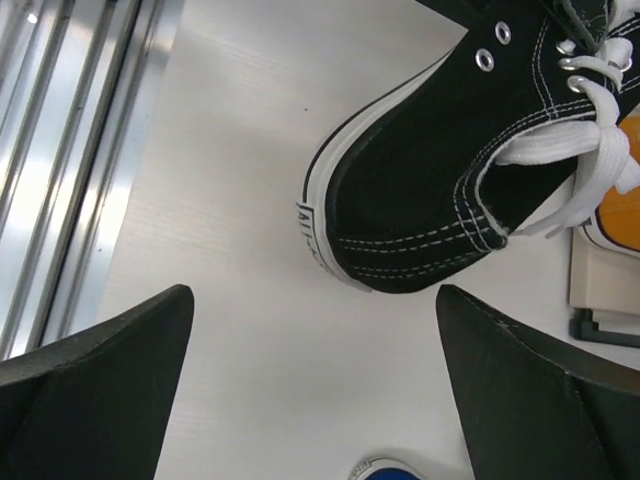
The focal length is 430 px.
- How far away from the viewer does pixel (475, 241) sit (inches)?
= 5.8
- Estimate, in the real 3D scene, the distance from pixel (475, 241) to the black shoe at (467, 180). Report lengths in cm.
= 2.2
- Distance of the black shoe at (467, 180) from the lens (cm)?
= 15.1
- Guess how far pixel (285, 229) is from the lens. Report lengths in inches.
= 15.4
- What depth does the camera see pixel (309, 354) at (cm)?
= 39.0
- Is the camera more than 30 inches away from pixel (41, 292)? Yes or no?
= No
